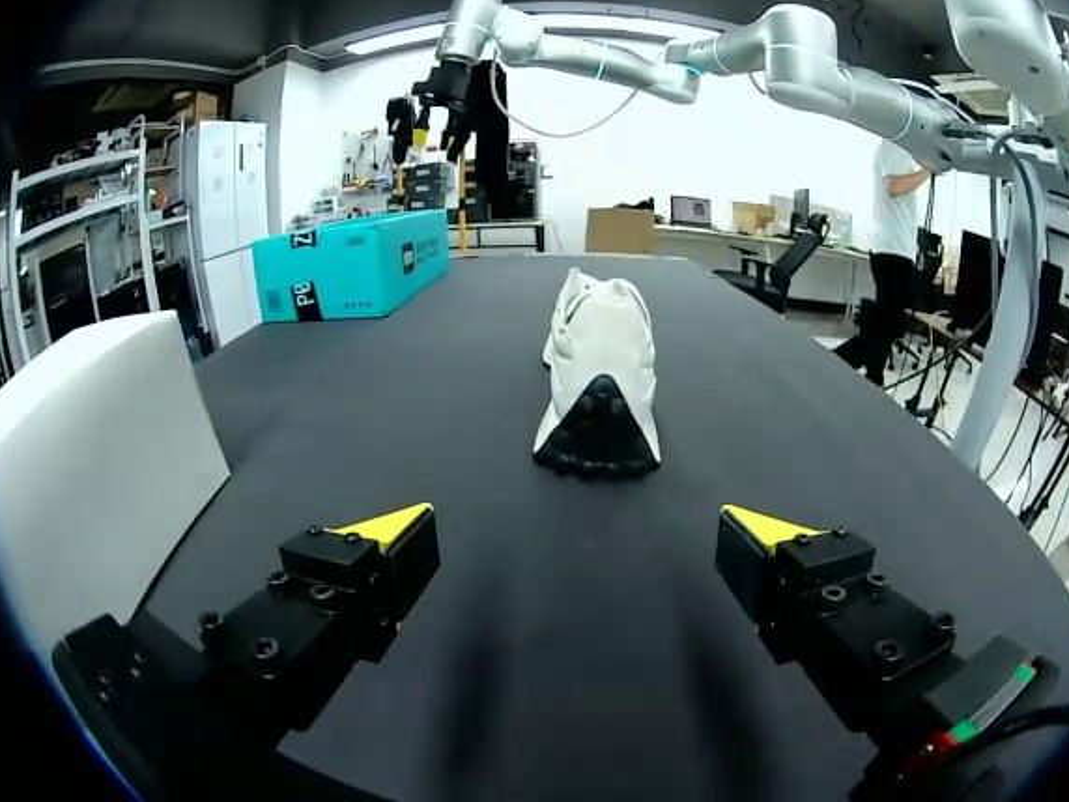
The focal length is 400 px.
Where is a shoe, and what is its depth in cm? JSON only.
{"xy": [597, 374], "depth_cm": 24.1}
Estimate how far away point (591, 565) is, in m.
0.199
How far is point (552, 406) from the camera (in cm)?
30.0
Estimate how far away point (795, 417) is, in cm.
34.1
